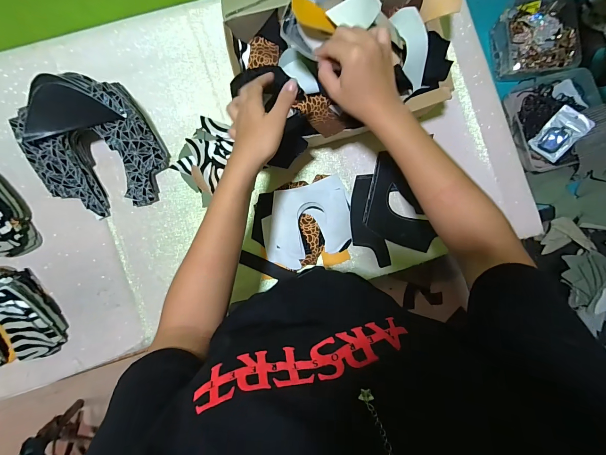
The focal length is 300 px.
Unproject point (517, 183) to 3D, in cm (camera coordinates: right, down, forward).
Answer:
(40.3, -8.3, 55.3)

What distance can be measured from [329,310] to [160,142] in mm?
446

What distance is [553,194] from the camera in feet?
2.227

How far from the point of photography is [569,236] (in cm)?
66.3

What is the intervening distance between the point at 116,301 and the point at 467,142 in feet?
2.339

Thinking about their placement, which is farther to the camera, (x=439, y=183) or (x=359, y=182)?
(x=359, y=182)

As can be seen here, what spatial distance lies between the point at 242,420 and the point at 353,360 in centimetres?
8.3

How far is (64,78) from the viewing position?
0.452 meters

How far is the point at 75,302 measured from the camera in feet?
1.804

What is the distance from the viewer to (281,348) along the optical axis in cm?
23.1

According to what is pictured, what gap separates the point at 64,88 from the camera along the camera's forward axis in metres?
0.442

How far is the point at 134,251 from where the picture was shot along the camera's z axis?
552 millimetres

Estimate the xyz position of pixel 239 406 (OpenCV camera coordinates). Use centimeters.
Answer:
(-4.0, 11.4, 19.2)

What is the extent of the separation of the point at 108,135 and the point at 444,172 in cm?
51.3

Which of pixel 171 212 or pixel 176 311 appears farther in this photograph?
pixel 171 212

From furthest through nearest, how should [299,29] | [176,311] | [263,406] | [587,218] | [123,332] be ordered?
[587,218]
[123,332]
[299,29]
[176,311]
[263,406]

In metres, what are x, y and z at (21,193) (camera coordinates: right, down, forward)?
(-0.505, -0.062, 0.544)

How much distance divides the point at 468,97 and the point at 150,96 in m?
0.597

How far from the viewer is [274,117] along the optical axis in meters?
0.340

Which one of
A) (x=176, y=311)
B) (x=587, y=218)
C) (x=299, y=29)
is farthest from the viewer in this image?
(x=587, y=218)

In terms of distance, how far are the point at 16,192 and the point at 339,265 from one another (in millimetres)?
592

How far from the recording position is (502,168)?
553 mm

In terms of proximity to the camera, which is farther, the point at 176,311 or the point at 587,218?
the point at 587,218
